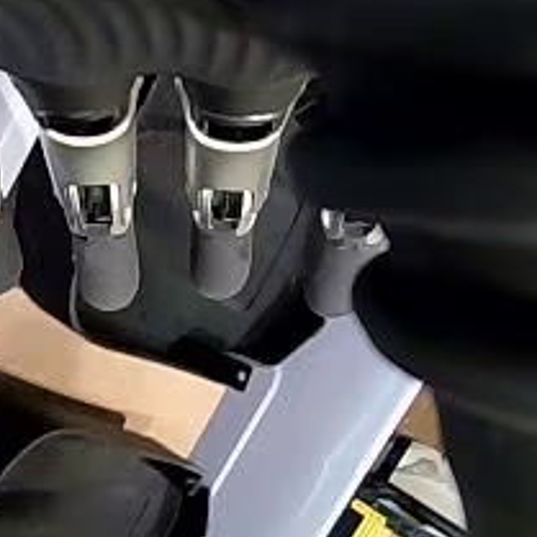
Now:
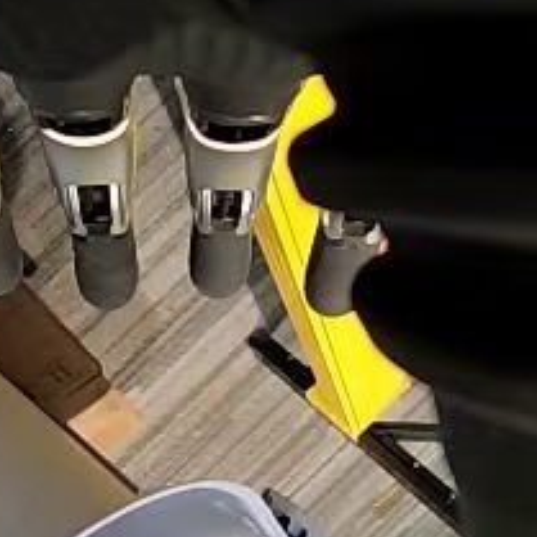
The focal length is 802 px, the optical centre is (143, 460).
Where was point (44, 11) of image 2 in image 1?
on the gripper
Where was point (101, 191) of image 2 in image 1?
on the gripper
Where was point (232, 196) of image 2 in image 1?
on the gripper
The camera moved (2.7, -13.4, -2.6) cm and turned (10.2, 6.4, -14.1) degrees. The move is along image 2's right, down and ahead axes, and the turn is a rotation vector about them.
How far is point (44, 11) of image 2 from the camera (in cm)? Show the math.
Same point in image 1: it moves with the camera, so can't triangulate
Depth by eye ≈ 7.6 cm
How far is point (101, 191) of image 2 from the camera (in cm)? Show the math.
Same point in image 1: it moves with the camera, so can't triangulate
Depth by eye ≈ 14.9 cm
